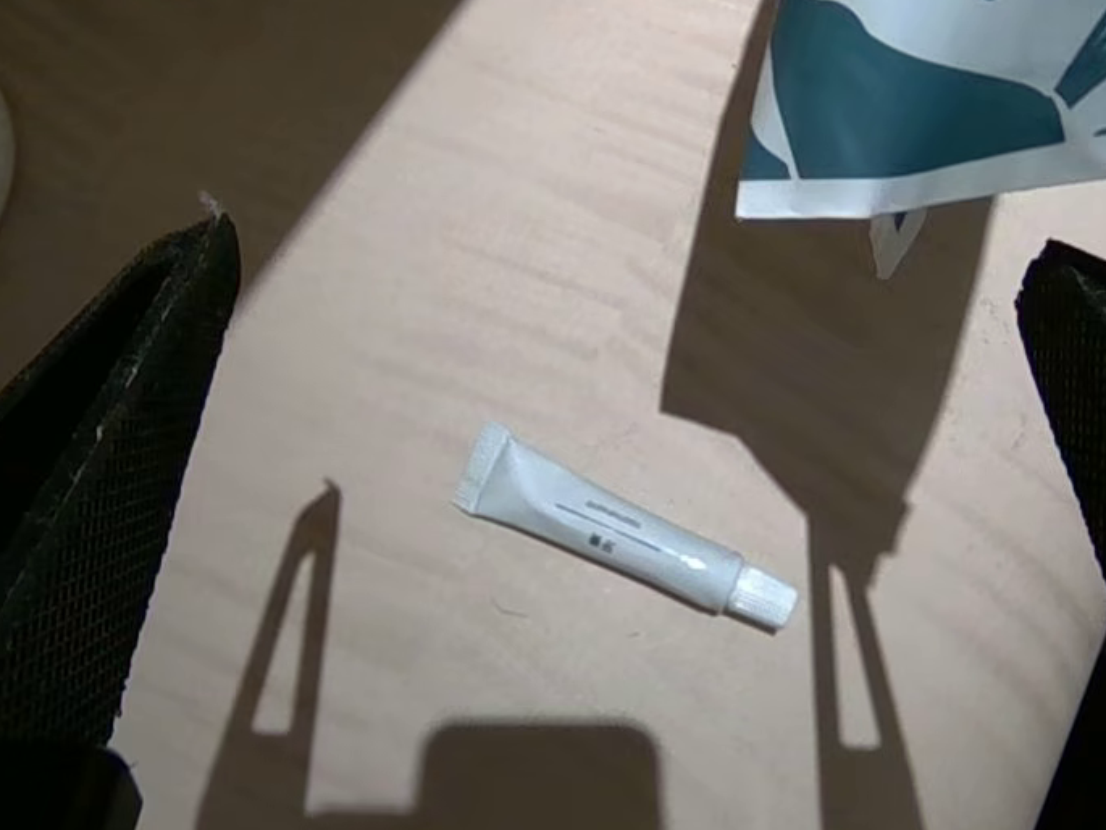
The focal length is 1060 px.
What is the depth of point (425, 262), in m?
0.248
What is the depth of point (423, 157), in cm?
25.9
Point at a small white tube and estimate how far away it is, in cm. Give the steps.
Pixel: (625, 530)
Edges: (466, 460), (780, 628)
Apparent span = sqrt((780 - 466)^2 + (628 - 460)^2) = 356 px
Actual span: about 7.3 cm
Depth = focal length * actual span / apparent span = 1060 * 7.3 / 356 = 21.7 cm
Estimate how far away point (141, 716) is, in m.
0.209
